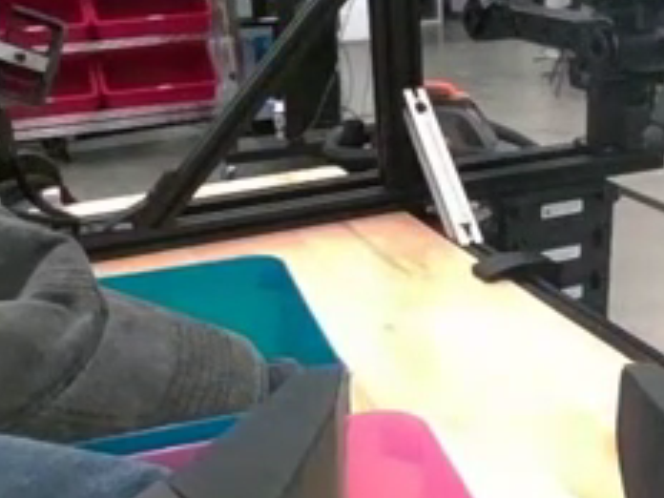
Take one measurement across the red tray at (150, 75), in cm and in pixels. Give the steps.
Actual size: about 45.4 cm
Edges: (98, 82), (212, 70)
Size in pixels = sqrt((212 - 98)^2 + (82 - 70)^2) = 115 px
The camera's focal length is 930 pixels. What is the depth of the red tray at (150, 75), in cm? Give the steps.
Depth = focal length * actual size / size in pixels = 930 * 45.4 / 115 = 367.1 cm
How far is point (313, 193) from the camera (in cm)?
85.5
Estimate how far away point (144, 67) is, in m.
3.74
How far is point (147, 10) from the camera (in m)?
3.68
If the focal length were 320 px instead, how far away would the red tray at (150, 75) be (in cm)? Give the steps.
Depth = focal length * actual size / size in pixels = 320 * 45.4 / 115 = 126.3 cm
